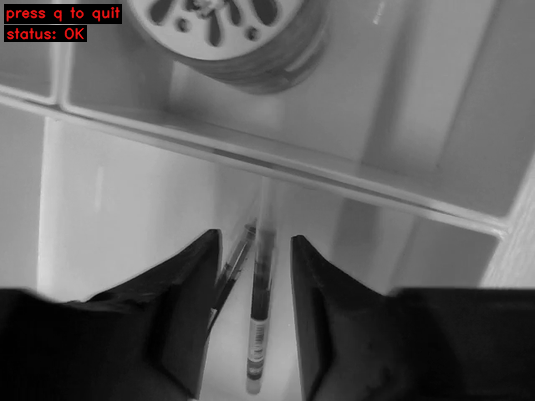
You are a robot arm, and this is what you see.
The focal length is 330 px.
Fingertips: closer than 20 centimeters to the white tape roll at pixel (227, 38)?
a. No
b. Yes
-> b.
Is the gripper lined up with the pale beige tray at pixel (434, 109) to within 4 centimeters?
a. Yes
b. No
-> b.
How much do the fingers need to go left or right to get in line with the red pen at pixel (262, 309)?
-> 0.3 centimeters to the right.
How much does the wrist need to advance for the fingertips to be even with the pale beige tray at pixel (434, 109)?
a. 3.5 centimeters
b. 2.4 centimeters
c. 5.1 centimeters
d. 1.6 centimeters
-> c.
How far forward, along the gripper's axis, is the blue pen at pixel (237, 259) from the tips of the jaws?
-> 1.4 centimeters.
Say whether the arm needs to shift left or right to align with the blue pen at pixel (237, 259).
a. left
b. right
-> a.
